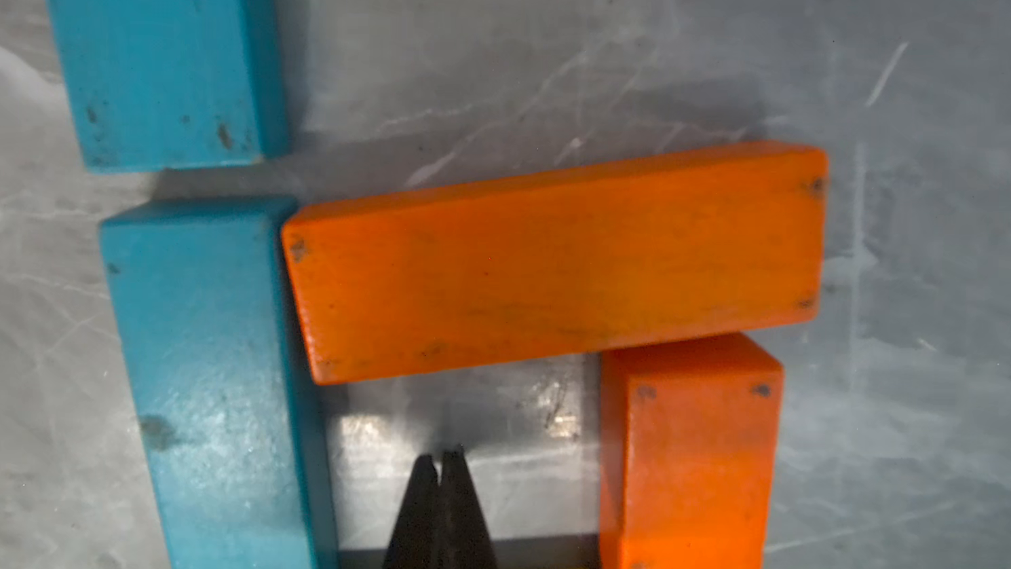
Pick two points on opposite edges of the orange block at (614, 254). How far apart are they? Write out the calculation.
True size ≈ 8.9 cm
Opposite edges: (296, 301), (822, 225)
Apparent size = √((822 − 296)² + (301 − 225)²) = 531 px
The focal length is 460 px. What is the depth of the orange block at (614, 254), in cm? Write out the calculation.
Depth = focal length × true size ÷ apparent size = 460 × 8.9 ÷ 531 = 7.7 cm
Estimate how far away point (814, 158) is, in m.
0.073
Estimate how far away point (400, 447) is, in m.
0.103
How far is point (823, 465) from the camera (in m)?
0.105
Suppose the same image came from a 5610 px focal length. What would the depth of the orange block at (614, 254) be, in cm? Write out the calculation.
Depth = focal length × true size ÷ apparent size = 5610 × 8.9 ÷ 531 = 94.0 cm
